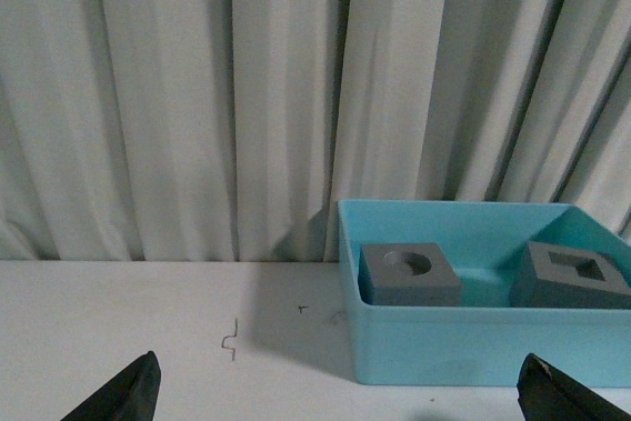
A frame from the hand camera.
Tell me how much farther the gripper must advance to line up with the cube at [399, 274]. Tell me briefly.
Looks like 31.3cm.
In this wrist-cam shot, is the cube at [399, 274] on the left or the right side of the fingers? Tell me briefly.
Right for the cube at [399, 274].
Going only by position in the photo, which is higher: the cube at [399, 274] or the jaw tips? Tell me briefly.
In the photo, the cube at [399, 274] appears higher than the jaw tips.
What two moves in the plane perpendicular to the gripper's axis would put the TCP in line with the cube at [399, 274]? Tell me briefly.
Shift 10.5cm right and 16.7cm down.
